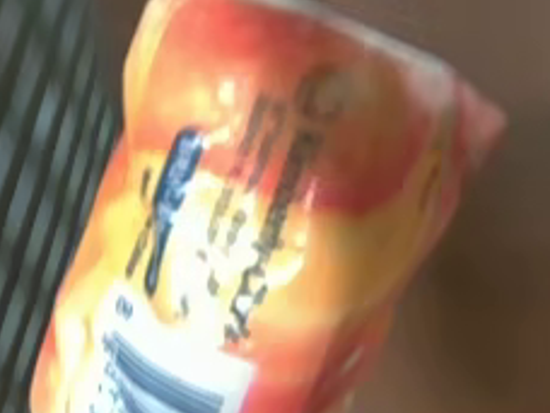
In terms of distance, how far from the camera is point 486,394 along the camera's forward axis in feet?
1.24

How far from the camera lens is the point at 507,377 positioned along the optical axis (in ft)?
1.25

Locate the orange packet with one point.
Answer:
(259, 223)

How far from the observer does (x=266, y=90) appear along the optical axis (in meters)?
0.07

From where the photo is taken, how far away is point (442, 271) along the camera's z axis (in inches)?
15.96

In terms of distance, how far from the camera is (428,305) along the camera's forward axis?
398mm

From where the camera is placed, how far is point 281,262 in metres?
0.06

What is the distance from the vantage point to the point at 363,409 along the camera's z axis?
0.38 meters
